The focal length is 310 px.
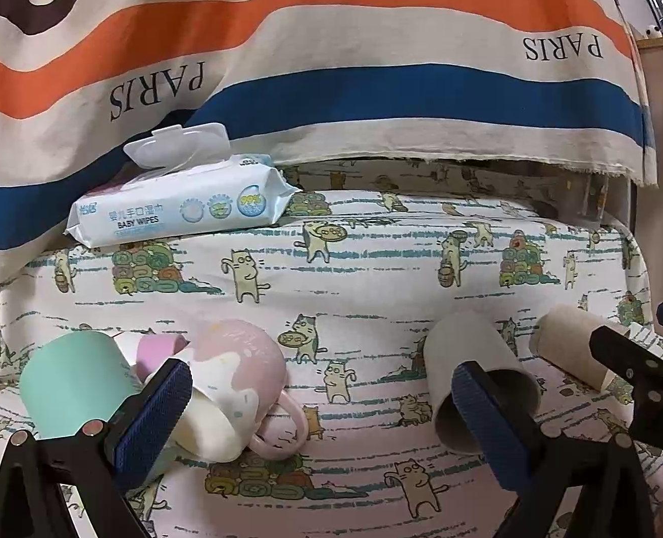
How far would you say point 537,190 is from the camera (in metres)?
0.46

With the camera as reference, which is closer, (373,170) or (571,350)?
(571,350)

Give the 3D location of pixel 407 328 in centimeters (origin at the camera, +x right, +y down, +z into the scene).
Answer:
(7.6, 5.9, 29.7)

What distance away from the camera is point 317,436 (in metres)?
0.22

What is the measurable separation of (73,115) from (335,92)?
26.1 centimetres

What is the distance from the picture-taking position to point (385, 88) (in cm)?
29.1

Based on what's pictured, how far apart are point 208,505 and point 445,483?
0.16m

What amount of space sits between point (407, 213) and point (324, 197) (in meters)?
0.10

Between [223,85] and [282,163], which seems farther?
[282,163]

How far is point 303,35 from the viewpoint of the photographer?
0.813 ft

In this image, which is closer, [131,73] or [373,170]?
[131,73]

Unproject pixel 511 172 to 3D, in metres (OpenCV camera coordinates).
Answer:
(0.314, -0.167, 0.457)

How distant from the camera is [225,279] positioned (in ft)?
0.87

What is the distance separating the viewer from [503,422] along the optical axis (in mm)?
68

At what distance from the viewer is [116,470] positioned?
0.05 meters

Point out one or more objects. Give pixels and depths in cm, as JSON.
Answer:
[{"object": "pink mug", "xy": [240, 379], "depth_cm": 18.6}, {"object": "small lilac cup", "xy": [156, 347], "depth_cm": 22.8}, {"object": "mint cup", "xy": [68, 389], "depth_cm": 11.6}, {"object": "striped cloth", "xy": [321, 36], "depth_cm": 25.3}]

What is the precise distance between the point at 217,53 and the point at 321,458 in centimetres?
39.9

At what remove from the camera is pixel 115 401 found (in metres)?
0.13
